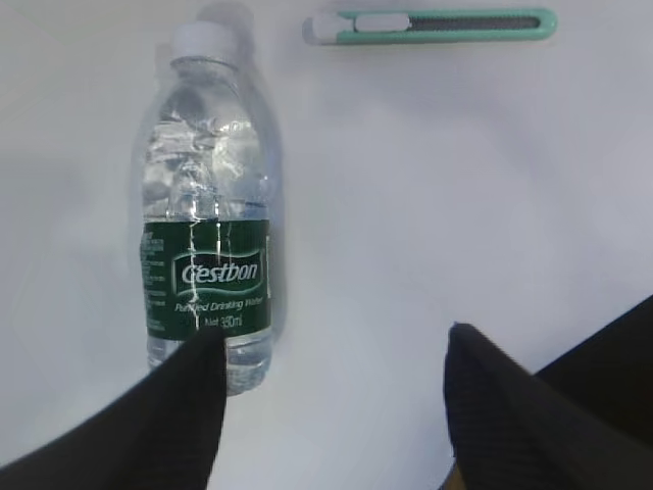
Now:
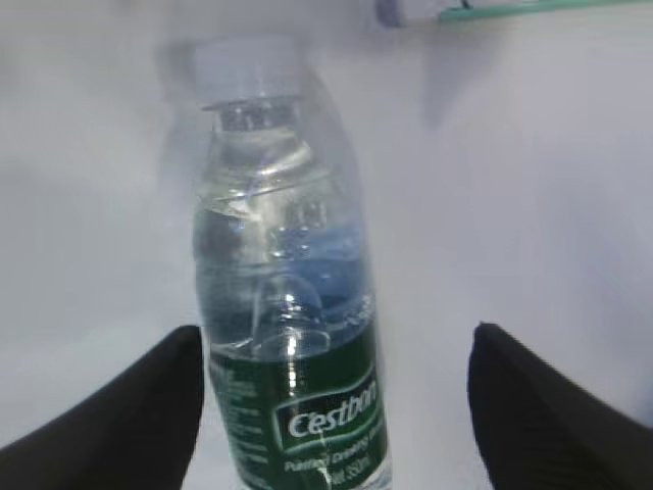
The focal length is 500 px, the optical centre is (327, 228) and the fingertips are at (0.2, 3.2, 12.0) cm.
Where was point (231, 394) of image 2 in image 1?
[148, 251]
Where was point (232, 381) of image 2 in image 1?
[150, 240]
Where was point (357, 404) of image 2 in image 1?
[237, 271]
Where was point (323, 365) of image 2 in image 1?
[214, 230]
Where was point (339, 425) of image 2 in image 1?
[219, 281]
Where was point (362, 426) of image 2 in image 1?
[239, 291]
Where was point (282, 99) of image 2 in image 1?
[222, 62]
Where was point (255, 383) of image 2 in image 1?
[165, 240]
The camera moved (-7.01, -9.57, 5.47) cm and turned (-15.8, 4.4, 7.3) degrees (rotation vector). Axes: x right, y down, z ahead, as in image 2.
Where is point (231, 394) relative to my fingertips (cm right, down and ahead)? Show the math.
Match in image 1: (148, 251)
Lens distortion: small
Corrected for the turn = (148, 251) rotated by (15.8, -4.4, -7.3) degrees = (95, 137)
Disparity in y = 137 - 394 = -257 px
Pixels from centre = 137 - 228 = -91 px
Depth = (focal length · move down - pixels from centre · move ahead) / disparity = (500 · (-9.57) - (-91) · 5.47) / (-257) = (-4785 - (-497.77)) / (-257) = -4287.23 / (-257) = 16.7 cm
Right of the camera = (x - centre x) · depth / focal length = (231 - 327) · 16.7 / 500 = -3.2 cm
Down from the camera = (y - centre y) · depth / focal length = (394 - 228) · 16.7 / 500 = 5.5 cm
Offset = (right, down, depth) - fingertips = (-3.2, 5.5, 16.7) - (0.2, 3.2, 12.0) = (-3.4, 2.3, 4.7) cm
Between the fingers? no
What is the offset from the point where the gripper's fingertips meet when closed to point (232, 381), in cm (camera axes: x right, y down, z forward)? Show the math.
Match in image 1: (150, 240)
Lens distortion: small
Corrected for the turn = (150, 240) rotated by (15.8, -4.4, -7.3) degrees = (94, 125)
Disparity in y = 125 - 381 = -256 px
Pixels from centre = 125 - 228 = -103 px
Depth = (focal length · move down - pixels from centre · move ahead) / disparity = (500 · (-9.57) - (-103) · 5.47) / (-256) = (-4785 - (-563.41)) / (-256) = -4221.59 / (-256) = 16.5 cm
Right of the camera = (x - centre x) · depth / focal length = (232 - 327) · 16.5 / 500 = -3.1 cm
Down from the camera = (y - centre y) · depth / focal length = (381 - 228) · 16.5 / 500 = 5.0 cm
Offset = (right, down, depth) - fingertips = (-3.1, 5.0, 16.5) - (0.2, 3.2, 12.0) = (-3.3, 1.8, 4.5) cm
Between the fingers? no
